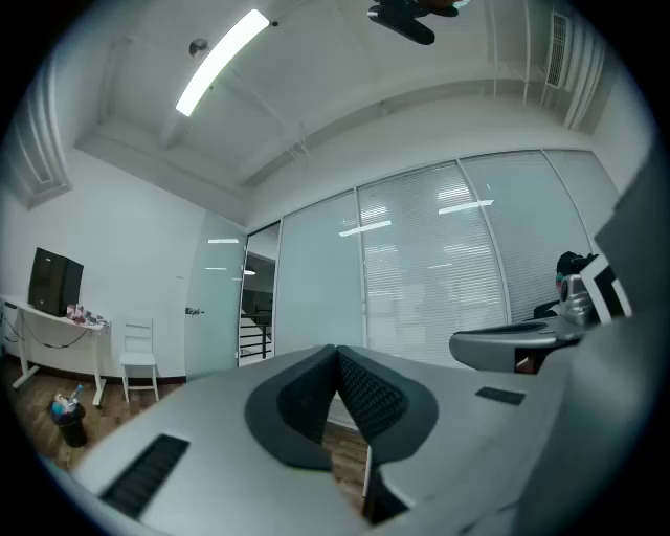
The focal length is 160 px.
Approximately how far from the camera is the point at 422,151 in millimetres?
1262

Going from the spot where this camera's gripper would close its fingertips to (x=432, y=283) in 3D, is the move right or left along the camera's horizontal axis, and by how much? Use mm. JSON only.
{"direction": "right", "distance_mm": 713}

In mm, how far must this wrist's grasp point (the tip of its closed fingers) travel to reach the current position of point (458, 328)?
1195

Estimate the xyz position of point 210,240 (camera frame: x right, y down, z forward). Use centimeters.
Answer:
(-176.2, -38.7, 191.7)

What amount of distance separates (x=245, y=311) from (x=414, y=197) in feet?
10.163

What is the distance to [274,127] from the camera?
174.1cm

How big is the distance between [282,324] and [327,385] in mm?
1751

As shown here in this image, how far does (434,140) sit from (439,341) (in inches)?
74.26

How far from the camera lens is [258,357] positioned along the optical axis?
2.576 metres

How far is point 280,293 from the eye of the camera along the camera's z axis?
176.8cm

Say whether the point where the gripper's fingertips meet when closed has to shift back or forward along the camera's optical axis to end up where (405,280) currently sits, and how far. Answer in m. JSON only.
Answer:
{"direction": "forward", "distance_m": 1.027}

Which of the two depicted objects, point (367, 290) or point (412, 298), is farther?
point (367, 290)

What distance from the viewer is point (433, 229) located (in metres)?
1.110

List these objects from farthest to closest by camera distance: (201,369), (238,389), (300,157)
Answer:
(300,157) > (201,369) > (238,389)

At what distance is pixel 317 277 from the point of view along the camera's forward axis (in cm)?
154.8

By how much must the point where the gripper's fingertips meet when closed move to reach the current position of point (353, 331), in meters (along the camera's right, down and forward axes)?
(0.153, 0.475, 1.126)

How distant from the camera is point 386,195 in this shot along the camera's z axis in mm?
1384

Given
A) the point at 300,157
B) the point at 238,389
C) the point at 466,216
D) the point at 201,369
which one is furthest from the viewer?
the point at 300,157

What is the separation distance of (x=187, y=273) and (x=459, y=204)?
9.781 feet

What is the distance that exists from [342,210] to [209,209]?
7.022 feet

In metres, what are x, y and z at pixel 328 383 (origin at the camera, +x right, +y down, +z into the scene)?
(-0.004, 0.077, 0.090)

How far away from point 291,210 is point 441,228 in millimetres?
1742

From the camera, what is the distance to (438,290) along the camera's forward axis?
100.5 centimetres

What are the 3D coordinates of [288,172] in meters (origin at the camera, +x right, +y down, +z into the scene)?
(-0.756, -1.589, 2.351)

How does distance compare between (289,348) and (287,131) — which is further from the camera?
(287,131)

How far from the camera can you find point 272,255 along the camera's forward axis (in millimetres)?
3086

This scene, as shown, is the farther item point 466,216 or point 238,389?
point 466,216
